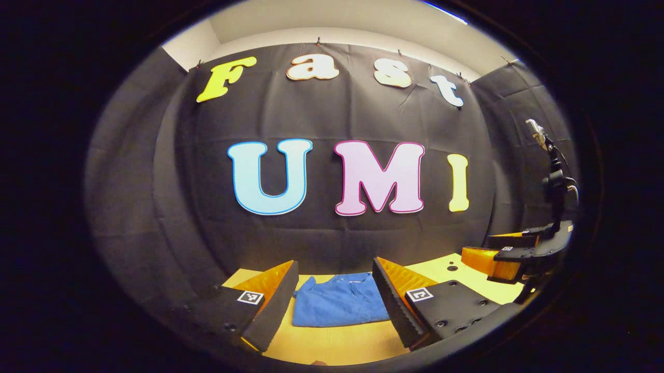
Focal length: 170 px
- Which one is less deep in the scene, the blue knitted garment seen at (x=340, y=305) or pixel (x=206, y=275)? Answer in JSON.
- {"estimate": "blue knitted garment seen at (x=340, y=305)"}
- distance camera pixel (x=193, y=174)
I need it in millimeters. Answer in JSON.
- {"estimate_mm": 567}
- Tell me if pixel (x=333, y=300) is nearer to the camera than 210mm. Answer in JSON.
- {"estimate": false}
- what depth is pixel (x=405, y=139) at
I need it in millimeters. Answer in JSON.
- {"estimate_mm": 566}
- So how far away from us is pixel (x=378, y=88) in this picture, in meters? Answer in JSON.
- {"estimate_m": 0.54}
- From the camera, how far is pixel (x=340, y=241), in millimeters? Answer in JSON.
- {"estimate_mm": 616}
